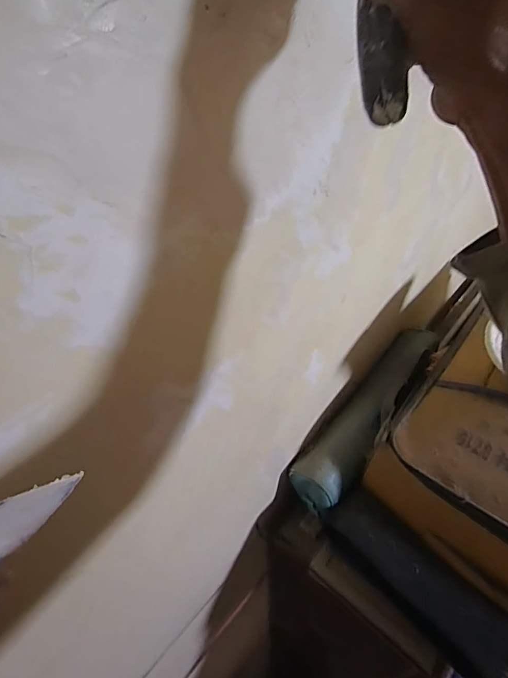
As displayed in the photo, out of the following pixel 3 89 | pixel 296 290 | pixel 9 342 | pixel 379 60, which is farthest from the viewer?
pixel 296 290

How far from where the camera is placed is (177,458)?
0.44 m

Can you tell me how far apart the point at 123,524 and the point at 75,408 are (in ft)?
0.62

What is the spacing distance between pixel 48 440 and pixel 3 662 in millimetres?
231

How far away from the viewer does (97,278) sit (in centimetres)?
25.1

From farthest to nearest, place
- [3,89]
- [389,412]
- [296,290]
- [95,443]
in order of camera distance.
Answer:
[389,412] → [296,290] → [95,443] → [3,89]

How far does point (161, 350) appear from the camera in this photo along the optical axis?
33.7 centimetres

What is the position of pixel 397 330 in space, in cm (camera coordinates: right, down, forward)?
(30.4, -2.0, 90.4)

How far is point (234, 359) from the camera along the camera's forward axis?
0.44 metres

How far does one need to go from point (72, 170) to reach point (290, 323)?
0.33 metres

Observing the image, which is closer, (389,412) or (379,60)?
(379,60)

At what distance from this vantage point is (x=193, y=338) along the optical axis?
1.200 feet

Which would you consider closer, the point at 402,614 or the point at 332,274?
the point at 332,274

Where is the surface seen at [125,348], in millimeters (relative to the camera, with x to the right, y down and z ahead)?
(-96, 7, 301)

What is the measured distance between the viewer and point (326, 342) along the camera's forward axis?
59.9cm

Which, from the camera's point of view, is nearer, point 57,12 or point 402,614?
point 57,12

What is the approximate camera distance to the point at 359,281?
0.59 meters

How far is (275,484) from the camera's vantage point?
2.394ft

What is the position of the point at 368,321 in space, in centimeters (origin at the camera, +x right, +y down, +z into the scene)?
(19.0, -3.2, 70.6)

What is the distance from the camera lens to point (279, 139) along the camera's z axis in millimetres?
321

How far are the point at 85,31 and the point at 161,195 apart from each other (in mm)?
97

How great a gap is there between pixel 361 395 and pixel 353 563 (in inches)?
10.77

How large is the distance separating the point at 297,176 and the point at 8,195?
0.25 m
